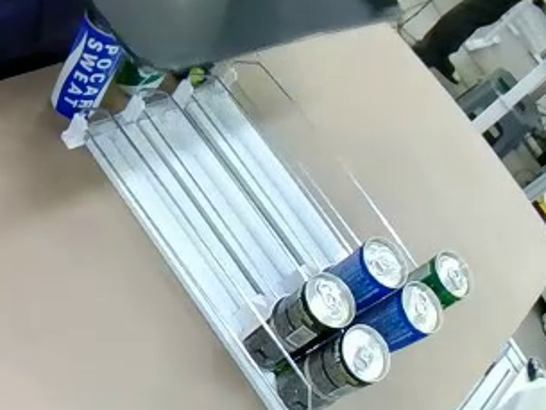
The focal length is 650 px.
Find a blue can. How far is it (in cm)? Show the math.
Location: (93, 61)
Edge pixels: (67, 61), (110, 79)
Span in pixels = sqrt((110 - 67)**2 + (79 - 61)**2) = 47 px
Physical span ~ 4.7 cm
Depth = focal length * physical span / span in pixels = 650 * 4.7 / 47 = 65.0 cm
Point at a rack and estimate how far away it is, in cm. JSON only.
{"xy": [237, 213], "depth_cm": 70.5}
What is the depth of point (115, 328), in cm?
59.4
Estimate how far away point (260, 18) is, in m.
0.576
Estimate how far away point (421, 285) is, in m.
0.577
